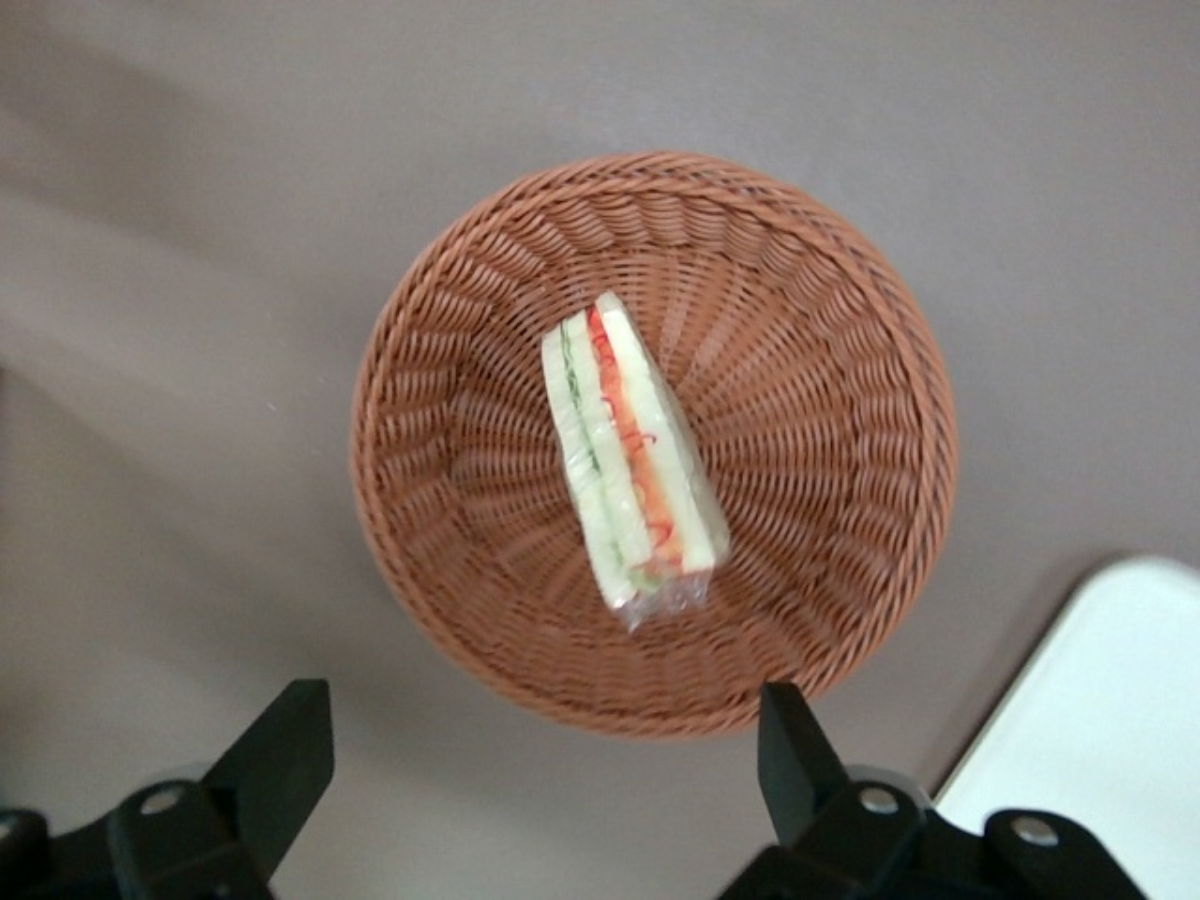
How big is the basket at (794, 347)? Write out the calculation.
Actual size ≈ 28.8 cm
Edge pixels: (353, 444), (955, 444)
Size in pixels = 955 - 353 = 602 px
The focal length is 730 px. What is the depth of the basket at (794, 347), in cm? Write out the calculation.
Depth = focal length · actual size / size in pixels = 730 · 28.8 / 602 = 34.9 cm
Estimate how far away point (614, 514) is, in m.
0.296
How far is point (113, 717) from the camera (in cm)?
49.7
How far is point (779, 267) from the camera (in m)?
0.348
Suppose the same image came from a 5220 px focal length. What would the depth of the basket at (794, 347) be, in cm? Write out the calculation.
Depth = focal length · actual size / size in pixels = 5220 · 28.8 / 602 = 249.7 cm
